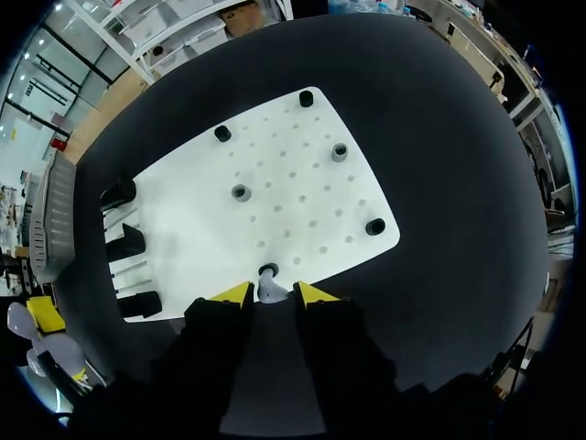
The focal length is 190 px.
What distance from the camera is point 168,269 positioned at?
14.8cm

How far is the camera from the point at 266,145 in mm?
152

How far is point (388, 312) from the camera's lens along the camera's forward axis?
0.395 ft

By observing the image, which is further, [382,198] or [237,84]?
[237,84]

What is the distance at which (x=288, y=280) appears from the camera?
0.133 metres

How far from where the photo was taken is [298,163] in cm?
14.5

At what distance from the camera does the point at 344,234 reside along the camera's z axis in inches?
5.19

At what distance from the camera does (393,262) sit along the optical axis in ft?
0.415

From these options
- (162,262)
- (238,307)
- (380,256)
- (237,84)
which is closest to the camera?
(238,307)

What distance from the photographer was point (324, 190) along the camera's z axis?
13.9 cm

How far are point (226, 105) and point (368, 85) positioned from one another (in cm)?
14.9

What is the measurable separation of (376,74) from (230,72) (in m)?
0.171

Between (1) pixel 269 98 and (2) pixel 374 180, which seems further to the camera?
(1) pixel 269 98

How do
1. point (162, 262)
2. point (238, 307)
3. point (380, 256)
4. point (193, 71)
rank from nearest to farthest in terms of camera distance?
point (238, 307)
point (380, 256)
point (162, 262)
point (193, 71)

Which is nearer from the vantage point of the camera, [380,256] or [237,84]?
[380,256]

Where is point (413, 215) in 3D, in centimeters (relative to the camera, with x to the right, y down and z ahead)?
(10.5, 0.2, 12.9)

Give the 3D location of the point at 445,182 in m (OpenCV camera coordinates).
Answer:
(0.149, -0.028, 0.127)

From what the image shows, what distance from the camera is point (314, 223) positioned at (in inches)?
5.36

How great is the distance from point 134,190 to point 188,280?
11.4 centimetres

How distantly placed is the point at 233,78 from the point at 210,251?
0.190 m

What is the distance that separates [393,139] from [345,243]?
0.332ft

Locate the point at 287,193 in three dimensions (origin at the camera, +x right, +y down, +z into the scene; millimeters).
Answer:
(4, -15, 143)

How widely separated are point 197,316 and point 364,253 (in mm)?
114
